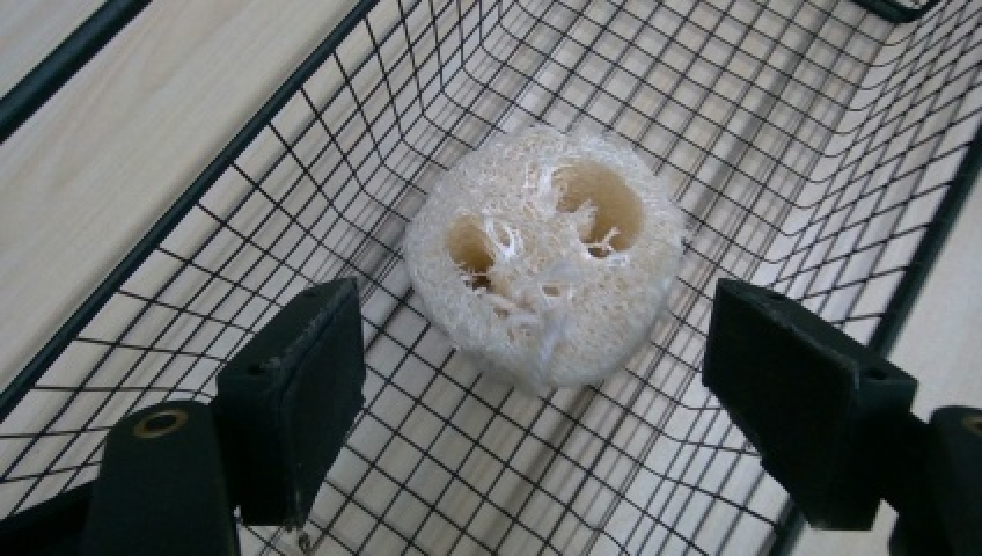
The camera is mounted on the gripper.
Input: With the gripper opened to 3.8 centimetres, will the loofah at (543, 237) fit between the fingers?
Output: No
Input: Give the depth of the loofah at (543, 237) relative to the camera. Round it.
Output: 11 centimetres
